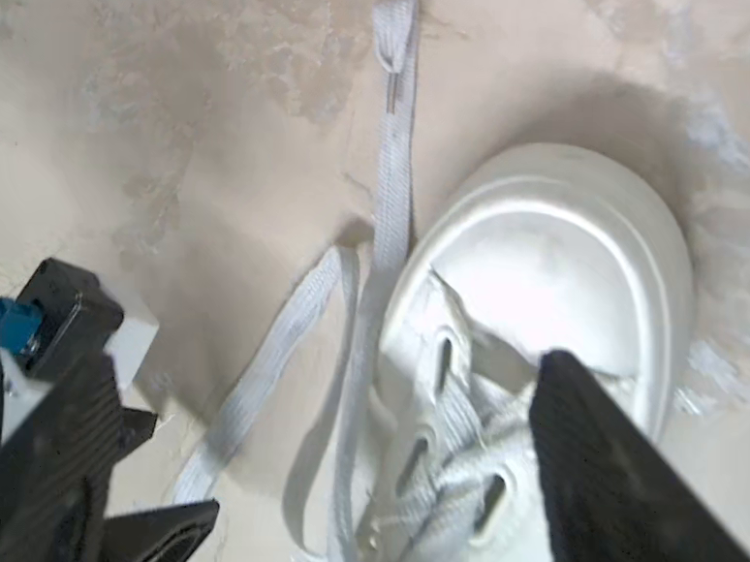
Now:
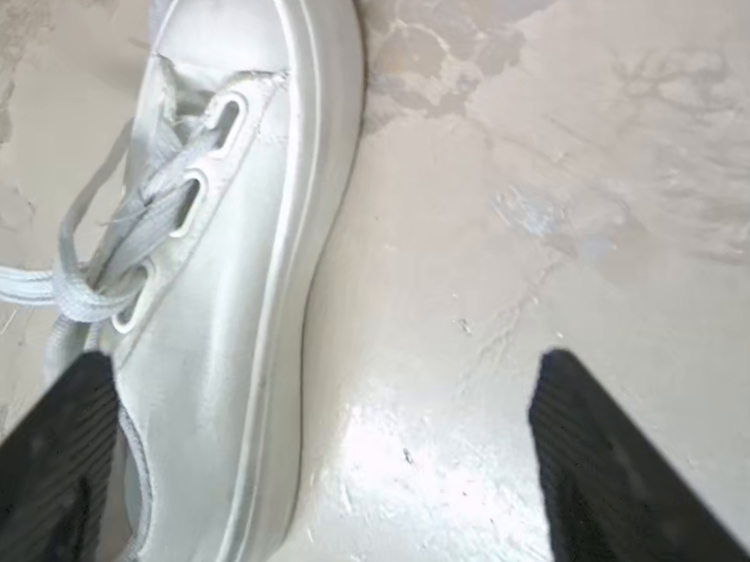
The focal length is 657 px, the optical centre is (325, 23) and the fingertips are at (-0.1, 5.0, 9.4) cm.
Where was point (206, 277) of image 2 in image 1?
out of view
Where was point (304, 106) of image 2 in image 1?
[647, 413]
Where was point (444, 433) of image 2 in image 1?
out of view
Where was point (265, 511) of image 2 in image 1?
out of view
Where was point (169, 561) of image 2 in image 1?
out of view
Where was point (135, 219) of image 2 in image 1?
[427, 518]
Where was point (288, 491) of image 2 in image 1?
out of view
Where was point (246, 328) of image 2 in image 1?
out of view
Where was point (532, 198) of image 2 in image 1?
out of view
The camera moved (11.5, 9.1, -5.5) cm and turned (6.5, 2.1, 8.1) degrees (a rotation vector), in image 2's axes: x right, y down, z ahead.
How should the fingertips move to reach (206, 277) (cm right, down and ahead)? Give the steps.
Match in image 1: out of view, so can't triangulate
Depth ≈ 23.6 cm
Right of the camera ≈ -4.3 cm
Down from the camera ≈ 8.5 cm
From the fingertips = (right, down, depth) - fingertips = (-4.3, 8.5, 23.6) - (-0.1, 5.0, 9.4) = (-4.2, 3.5, 14.2) cm
Between the fingers? no
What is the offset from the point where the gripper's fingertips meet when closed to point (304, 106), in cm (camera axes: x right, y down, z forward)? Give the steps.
Match in image 1: (647, 413)
Lens distortion: small
Without the rotation = (647, 413) rotated by (-6.5, -2.1, -8.1) degrees = (700, 460)
Parallax in x = 700 - 304 = 396 px
Pixels from centre = 700 - 325 = 375 px
Depth = (focal length · move right - pixels from centre · move ahead) / parallax = (657 · 11.5 - 375 · (-5.5)) / 396 = (7555.5 - (-2062.5)) / 396 = 9618 / 396 = 24.3 cm
Right of the camera ≈ -0.8 cm
Down from the camera ≈ 2.9 cm
From the fingertips = (right, down, depth) - fingertips = (-0.8, 2.9, 24.3) - (-0.1, 5.0, 9.4) = (-0.7, -2.1, 14.9) cm
Between the fingers? no
